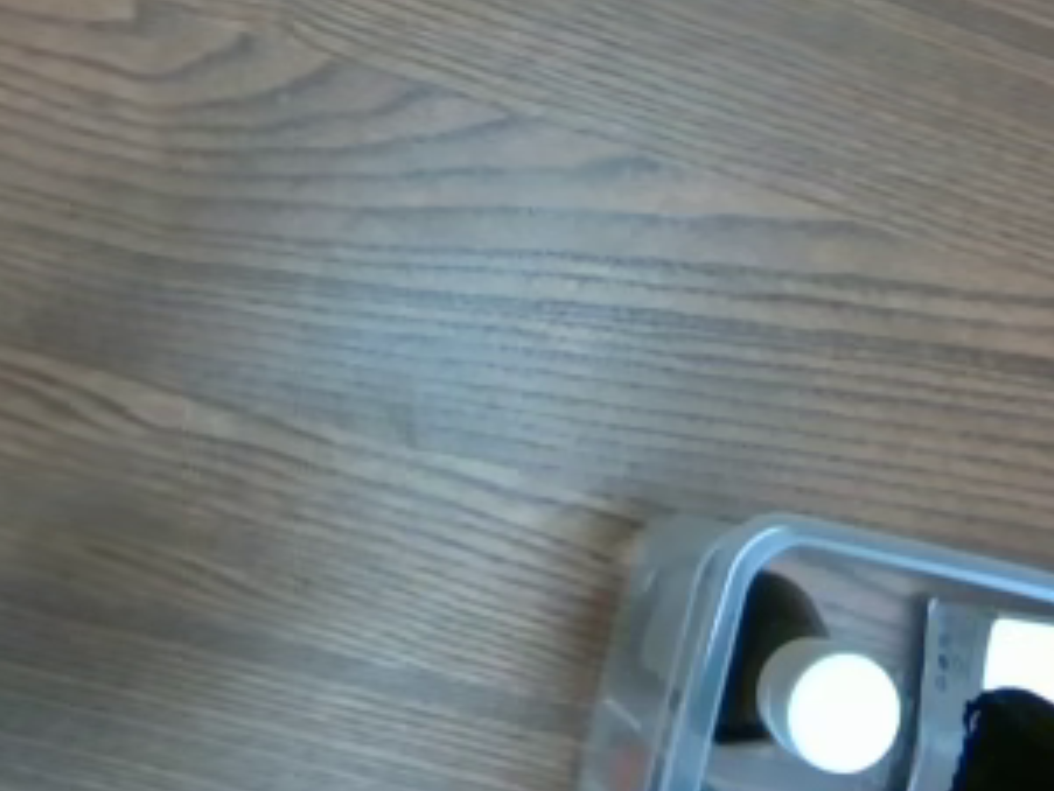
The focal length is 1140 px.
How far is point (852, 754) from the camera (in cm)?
28.3
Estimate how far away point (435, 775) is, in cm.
38.0
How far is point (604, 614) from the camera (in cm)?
39.1
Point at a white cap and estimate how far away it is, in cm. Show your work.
Location: (831, 705)
Opposite edges: (765, 673), (894, 737)
Apparent span = sqrt((894 - 765)^2 + (737 - 673)^2) = 144 px
True span ≈ 3.4 cm
Distance from the camera = focal length * true span / apparent span = 1140 * 3.4 / 144 = 26.9 cm
